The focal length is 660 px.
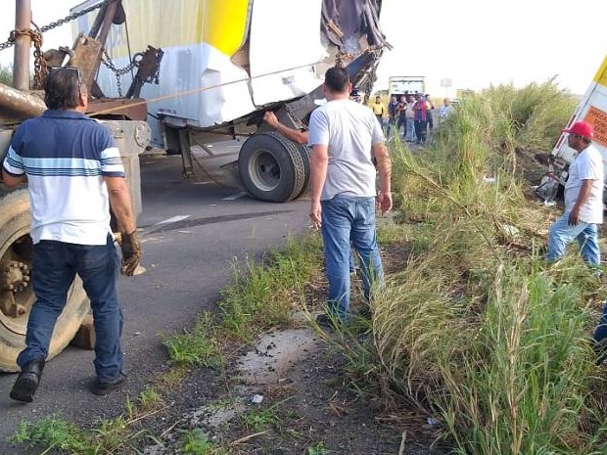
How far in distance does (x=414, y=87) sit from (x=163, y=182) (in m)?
22.2

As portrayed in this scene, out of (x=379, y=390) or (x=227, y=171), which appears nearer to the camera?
(x=379, y=390)

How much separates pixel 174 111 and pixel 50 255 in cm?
583

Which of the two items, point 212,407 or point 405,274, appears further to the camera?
point 405,274

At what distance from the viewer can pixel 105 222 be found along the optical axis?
3.52 m

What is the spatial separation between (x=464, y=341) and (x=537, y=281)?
18.5 inches

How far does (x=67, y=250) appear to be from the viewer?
11.4 feet

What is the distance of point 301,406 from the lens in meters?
3.30

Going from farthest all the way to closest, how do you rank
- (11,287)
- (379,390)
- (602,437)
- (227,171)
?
1. (227,171)
2. (11,287)
3. (379,390)
4. (602,437)

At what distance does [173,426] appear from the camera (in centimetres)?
321

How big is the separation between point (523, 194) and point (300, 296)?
4.61m

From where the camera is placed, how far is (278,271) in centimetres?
520

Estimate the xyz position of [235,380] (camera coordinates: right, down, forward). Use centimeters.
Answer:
(-36, 83, 367)

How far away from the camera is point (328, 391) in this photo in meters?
3.43

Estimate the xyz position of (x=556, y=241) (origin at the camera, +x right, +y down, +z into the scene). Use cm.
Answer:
(203, 11, 514)

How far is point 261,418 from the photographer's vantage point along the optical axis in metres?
3.15

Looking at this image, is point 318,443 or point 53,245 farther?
point 53,245

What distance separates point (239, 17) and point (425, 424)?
618 centimetres

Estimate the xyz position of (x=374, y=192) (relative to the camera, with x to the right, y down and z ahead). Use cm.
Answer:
(47, -23, 429)

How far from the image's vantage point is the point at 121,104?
23.8 ft

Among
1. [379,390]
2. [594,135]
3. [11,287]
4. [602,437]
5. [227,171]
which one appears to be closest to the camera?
[602,437]

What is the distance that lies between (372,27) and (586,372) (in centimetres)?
829

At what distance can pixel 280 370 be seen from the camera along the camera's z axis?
12.3 ft
